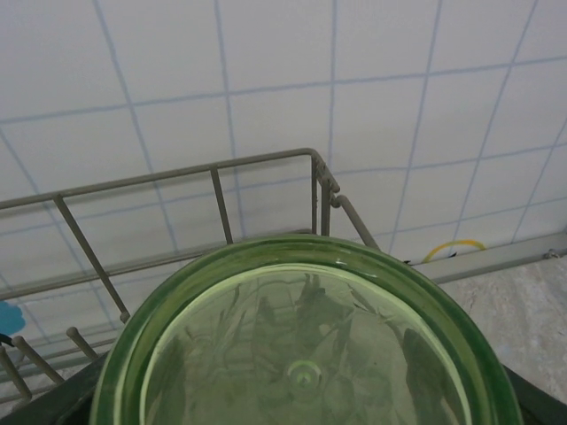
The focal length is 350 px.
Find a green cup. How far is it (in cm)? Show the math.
Pixel: (300, 353)
Endpoints: (123, 330), (478, 330)
Size in the image = 478 - 123 = 355 px
Physical size ~ 7.9 cm
Distance from the camera = focal length * physical size / size in the image = 350 * 7.9 / 355 = 7.8 cm
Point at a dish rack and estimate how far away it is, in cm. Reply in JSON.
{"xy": [218, 184], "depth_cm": 23.0}
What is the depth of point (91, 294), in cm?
30.4
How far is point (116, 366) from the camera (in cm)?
7.0
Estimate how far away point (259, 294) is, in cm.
9.4
